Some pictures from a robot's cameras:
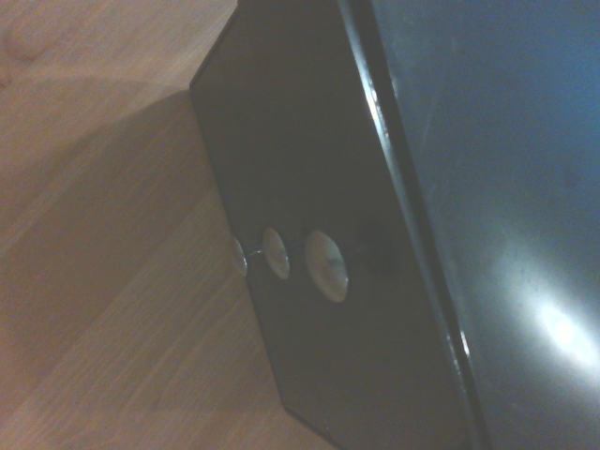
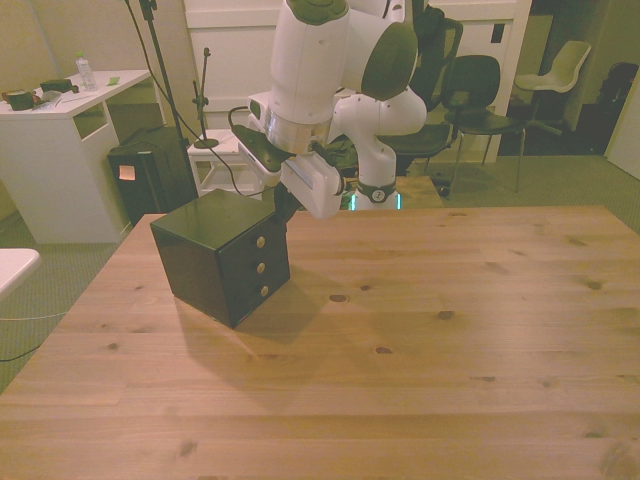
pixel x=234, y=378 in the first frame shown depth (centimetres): 26.9
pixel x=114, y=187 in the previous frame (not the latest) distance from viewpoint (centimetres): 25.5
